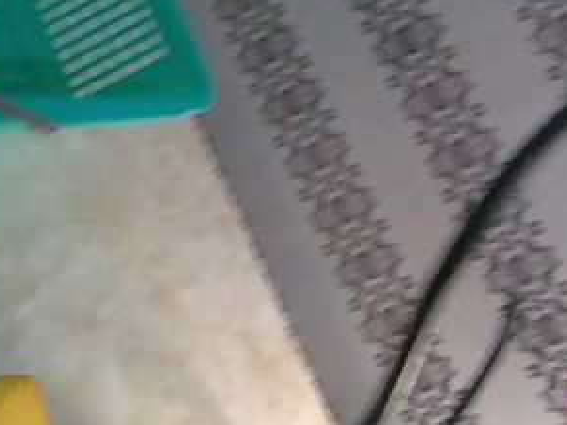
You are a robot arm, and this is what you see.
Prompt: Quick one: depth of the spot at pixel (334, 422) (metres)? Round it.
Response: Depth: 0.73 metres.

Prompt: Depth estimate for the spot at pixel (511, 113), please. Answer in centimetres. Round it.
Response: Estimated at 69 centimetres.

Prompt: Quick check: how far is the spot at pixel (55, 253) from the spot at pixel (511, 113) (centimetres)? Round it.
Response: About 42 centimetres.

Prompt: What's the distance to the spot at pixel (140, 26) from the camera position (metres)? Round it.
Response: Its depth is about 0.54 metres.

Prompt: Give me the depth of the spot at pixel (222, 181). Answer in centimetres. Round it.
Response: About 73 centimetres.

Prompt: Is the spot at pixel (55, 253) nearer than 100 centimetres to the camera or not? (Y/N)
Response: Y

